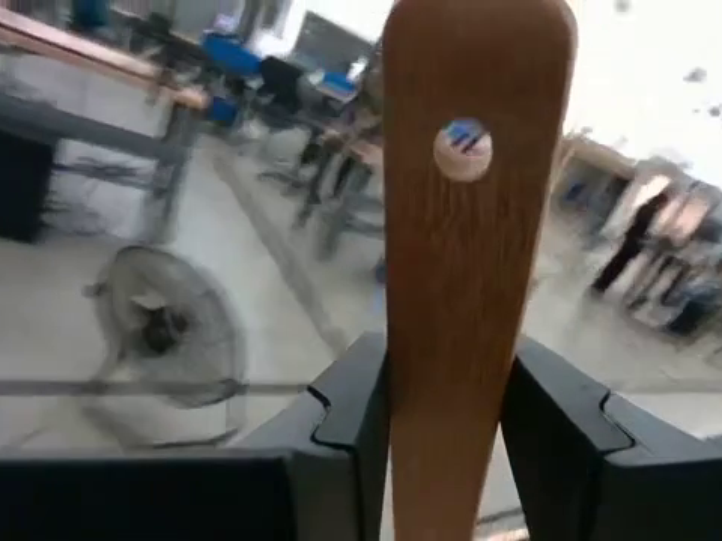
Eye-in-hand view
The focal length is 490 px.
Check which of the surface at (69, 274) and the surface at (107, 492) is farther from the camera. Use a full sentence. Comparing the surface at (107, 492) and the surface at (69, 274), the more distant object is the surface at (69, 274).
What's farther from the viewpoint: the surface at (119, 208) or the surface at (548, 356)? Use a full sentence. Of the surface at (119, 208) and the surface at (548, 356), the more remote from the camera is the surface at (119, 208).
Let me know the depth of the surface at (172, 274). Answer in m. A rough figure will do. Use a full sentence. In camera coordinates, the surface at (172, 274) has a depth of 1.5 meters.
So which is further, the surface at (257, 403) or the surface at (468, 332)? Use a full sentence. In terms of distance to the camera, between the surface at (257, 403) and the surface at (468, 332) the larger belongs to the surface at (257, 403).
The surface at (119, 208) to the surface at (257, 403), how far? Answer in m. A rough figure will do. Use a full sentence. A straight line from the surface at (119, 208) to the surface at (257, 403) would be 1.5 meters long.
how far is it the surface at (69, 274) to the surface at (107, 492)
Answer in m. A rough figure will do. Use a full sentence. The distance separating the surface at (69, 274) and the surface at (107, 492) is roughly 2.4 meters.
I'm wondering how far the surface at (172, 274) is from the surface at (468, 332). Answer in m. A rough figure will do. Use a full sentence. The straight-line distance between the surface at (468, 332) and the surface at (172, 274) is 1.5 meters.
